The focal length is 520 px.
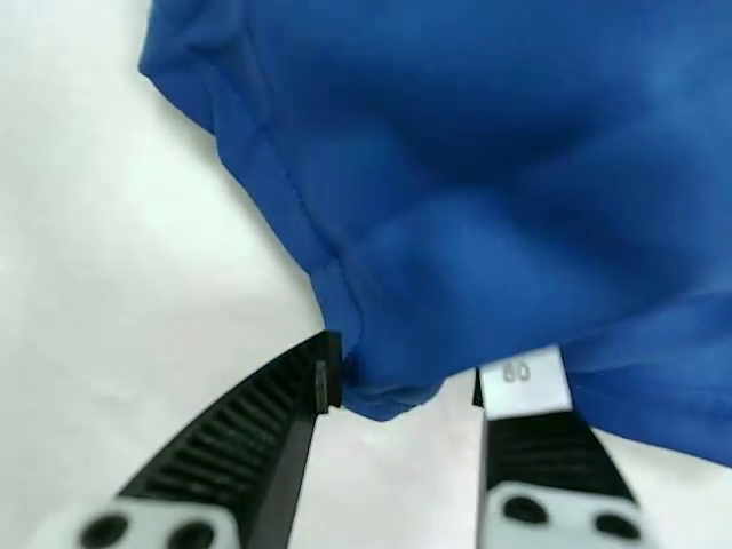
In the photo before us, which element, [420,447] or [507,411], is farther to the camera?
[420,447]

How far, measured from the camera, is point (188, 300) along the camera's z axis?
15.8 centimetres

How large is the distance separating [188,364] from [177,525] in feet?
0.317

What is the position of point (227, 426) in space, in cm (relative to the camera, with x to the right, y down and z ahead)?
(-2.6, 2.8, 9.6)

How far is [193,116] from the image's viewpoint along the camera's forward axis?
0.140 metres

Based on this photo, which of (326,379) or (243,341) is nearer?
(326,379)

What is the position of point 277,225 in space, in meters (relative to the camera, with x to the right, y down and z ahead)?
(-0.025, -0.014, 0.144)

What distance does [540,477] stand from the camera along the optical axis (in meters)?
0.083

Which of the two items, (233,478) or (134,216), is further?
(134,216)

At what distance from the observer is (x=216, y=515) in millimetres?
74

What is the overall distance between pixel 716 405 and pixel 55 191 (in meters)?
0.196

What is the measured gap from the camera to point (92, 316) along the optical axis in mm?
163

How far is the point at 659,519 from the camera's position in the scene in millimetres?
160

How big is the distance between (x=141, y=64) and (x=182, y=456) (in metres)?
0.102

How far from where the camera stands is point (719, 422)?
0.140m

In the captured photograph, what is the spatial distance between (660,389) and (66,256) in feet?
0.577

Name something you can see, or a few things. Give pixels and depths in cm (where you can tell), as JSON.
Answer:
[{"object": "blue shirt", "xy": [458, 172]}, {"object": "small white tag", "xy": [520, 383], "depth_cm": 9.9}]

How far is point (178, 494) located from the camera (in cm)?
8.1
